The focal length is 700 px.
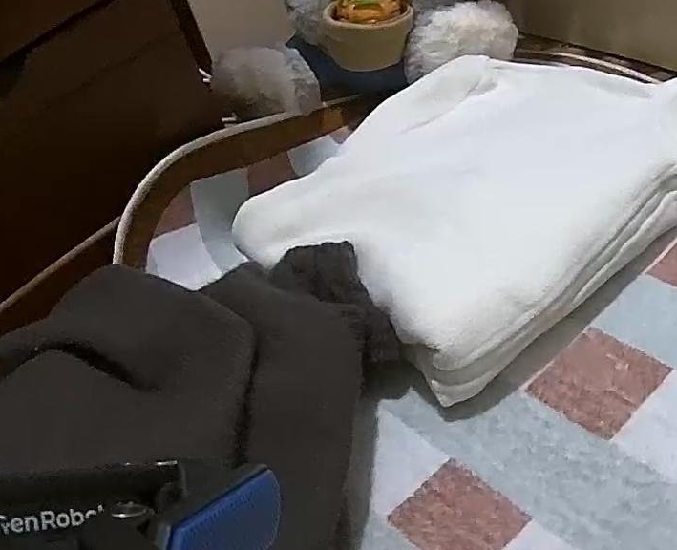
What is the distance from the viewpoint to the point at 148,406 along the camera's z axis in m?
0.442

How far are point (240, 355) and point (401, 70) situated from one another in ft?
1.357

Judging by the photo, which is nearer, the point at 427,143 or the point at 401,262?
the point at 401,262

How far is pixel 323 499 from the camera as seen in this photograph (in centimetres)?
41.0

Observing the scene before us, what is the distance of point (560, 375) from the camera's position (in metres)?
0.436

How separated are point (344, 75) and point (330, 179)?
222mm

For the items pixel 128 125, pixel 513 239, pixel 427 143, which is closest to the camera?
pixel 513 239

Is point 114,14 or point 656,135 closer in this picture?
point 656,135

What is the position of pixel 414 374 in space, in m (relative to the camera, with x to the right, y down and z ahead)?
(0.051, 0.067, 0.479)

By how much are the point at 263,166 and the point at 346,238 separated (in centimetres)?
27.1

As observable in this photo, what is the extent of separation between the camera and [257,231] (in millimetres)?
571

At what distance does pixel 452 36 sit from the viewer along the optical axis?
0.684 meters

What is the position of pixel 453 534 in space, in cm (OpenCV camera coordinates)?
(6.1, 14.6, 38.1)

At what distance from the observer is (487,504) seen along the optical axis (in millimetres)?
386

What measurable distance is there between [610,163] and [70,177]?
48.9cm

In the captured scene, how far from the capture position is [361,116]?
2.579 feet

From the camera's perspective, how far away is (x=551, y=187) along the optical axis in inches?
18.49

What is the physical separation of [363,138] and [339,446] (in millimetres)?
284

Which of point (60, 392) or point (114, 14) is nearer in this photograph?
point (60, 392)

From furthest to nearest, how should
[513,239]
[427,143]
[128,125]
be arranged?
[128,125] → [427,143] → [513,239]

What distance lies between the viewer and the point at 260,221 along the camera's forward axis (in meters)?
0.577

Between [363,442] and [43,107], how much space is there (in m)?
0.427

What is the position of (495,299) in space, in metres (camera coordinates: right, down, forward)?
(0.094, 0.015, 0.425)
